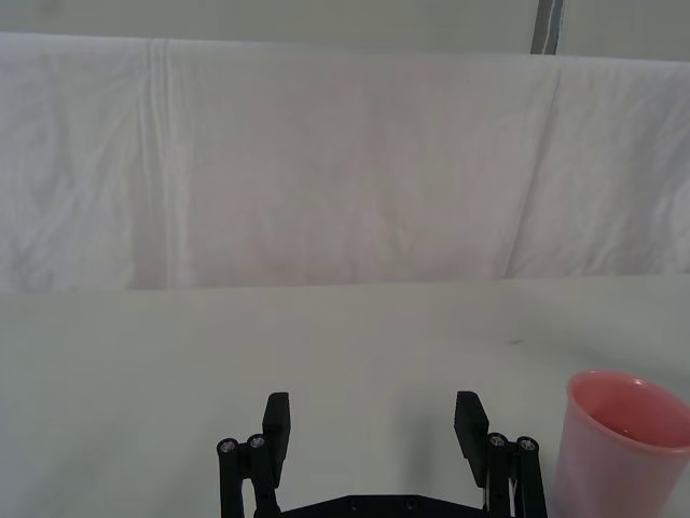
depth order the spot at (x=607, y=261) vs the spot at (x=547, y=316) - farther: spot at (x=607, y=261)
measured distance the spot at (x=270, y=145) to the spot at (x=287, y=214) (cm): 9.5
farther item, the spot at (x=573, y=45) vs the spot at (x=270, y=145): spot at (x=573, y=45)
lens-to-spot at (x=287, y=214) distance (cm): 58.6
